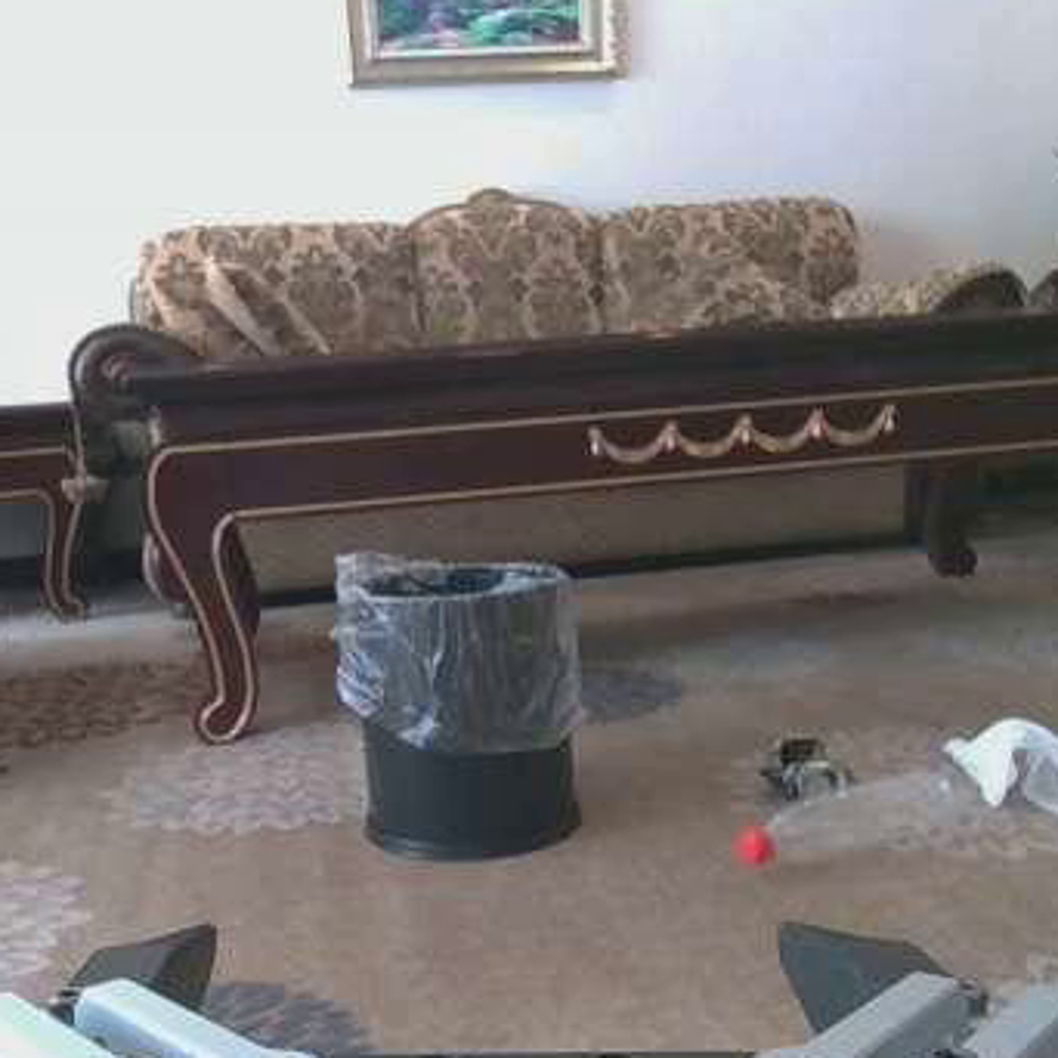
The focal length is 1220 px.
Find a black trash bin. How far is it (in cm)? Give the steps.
Location: (456, 654)
Endpoints: (459, 567), (459, 858)
Span in pixels = 858 − 567 = 291 px
True span ≈ 29.5 cm
Depth = focal length × true span / span in pixels = 1220 × 29.5 / 291 = 123.7 cm
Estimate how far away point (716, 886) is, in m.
1.068
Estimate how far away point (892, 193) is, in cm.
373.6
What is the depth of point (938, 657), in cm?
184.5
